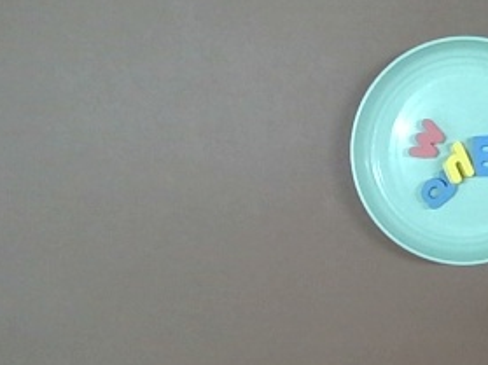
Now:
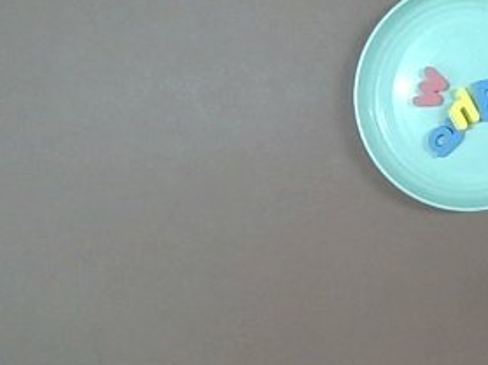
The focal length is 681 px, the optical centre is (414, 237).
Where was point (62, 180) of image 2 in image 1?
[51, 204]
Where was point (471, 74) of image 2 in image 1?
[468, 129]
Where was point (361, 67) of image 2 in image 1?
[359, 114]
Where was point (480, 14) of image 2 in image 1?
[481, 72]
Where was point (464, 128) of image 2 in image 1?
[458, 181]
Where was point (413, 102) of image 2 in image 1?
[409, 152]
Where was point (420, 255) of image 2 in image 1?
[405, 304]
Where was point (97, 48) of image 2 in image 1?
[98, 75]
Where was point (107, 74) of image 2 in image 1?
[106, 102]
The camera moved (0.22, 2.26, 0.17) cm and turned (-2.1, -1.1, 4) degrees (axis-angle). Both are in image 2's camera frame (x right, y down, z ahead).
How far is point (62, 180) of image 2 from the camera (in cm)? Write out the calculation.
Match in image 1: (51, 204)
Lens distortion: small
With the camera's turn undone = (51, 204) rotated by (2.1, 1.1, -4) degrees = (65, 204)
Shift in y = 204 - 180 = 24 px
Pixels from centre = 204 - 237 = -33 px
Depth = (focal length · move down - pixels from centre · move ahead) / shift = (681 · 2.26 - (-33) · 0.17) / 24 = (1539.06 - (-5.61)) / 24 = 1544.67 / 24 = 64.4 cm
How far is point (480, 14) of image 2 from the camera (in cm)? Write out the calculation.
Match in image 1: (481, 72)
Lens distortion: small
With the camera's turn undone = (481, 72) rotated by (2.1, 1.1, -4) degrees = (482, 40)
Shift in y = 40 - 14 = 26 px
Pixels from centre = 40 - 237 = -197 px
Depth = (focal length · move down - pixels from centre · move ahead) / shift = (681 · 2.26 - (-197) · 0.17) / 26 = (1539.06 - (-33.49)) / 26 = 1572.55 / 26 = 60.5 cm
